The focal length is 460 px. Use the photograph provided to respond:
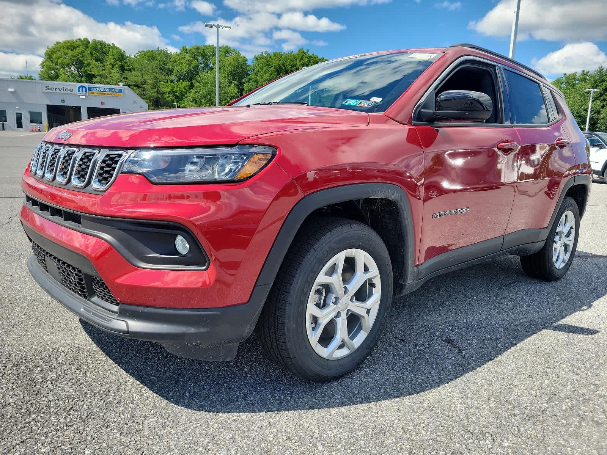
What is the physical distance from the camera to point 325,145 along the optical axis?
2018 millimetres

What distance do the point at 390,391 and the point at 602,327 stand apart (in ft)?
5.96

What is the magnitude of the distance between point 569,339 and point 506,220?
0.84 metres

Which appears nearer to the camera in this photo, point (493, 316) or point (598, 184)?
point (493, 316)

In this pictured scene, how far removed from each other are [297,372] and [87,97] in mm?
54035

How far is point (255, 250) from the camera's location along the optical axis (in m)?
1.82

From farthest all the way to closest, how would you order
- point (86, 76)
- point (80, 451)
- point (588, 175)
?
1. point (86, 76)
2. point (588, 175)
3. point (80, 451)

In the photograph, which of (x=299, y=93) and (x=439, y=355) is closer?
(x=439, y=355)

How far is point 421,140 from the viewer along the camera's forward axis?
8.00ft

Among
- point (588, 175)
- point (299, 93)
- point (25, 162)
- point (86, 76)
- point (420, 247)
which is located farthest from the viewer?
point (86, 76)

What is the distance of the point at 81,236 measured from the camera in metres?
1.89

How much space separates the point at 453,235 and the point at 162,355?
5.84ft

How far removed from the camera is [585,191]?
4258mm

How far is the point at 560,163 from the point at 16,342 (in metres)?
3.93

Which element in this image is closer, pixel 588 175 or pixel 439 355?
pixel 439 355

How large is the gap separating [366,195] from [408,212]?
330mm

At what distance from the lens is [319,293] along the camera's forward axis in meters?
2.19

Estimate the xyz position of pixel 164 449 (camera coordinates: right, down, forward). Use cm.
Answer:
(-53, 84, 177)

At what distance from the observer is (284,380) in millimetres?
2303

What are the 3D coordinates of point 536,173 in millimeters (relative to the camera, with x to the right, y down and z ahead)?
(1680, -393, 3350)

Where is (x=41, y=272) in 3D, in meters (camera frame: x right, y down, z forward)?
(-1.33, 0.23, 2.35)

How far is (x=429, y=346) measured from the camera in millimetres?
2719

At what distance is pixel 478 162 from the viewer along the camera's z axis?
2.78m
